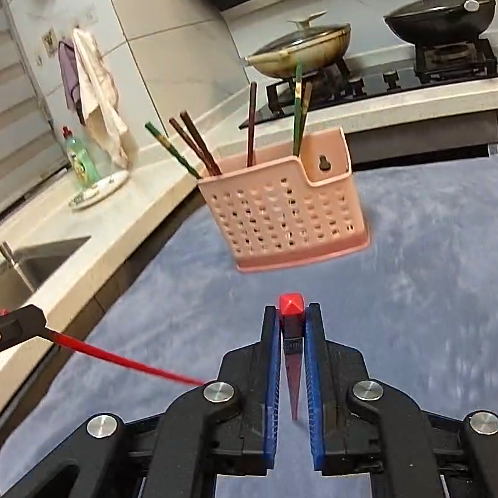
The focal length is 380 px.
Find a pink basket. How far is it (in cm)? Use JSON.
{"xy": [288, 210], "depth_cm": 45.2}
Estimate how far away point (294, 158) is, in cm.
41.5
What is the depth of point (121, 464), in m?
0.061
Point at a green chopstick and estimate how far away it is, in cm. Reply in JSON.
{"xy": [167, 144], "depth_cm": 41.3}
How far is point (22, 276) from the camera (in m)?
0.797
